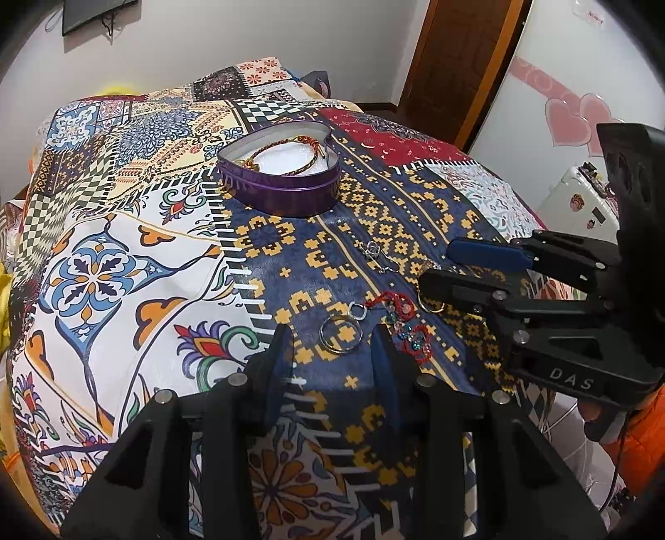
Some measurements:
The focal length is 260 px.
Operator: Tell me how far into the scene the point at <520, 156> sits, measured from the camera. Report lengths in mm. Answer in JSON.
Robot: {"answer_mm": 784}
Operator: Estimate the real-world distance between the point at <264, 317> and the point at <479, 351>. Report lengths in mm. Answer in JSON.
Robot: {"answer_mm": 122}
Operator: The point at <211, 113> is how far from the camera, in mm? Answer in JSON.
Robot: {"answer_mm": 260}
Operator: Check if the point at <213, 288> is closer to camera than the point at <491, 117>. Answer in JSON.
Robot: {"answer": true}
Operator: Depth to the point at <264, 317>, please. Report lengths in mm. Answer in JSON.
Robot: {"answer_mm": 133}
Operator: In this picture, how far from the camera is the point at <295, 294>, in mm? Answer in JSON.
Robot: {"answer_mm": 142}
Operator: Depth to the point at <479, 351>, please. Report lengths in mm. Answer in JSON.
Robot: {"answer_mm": 122}
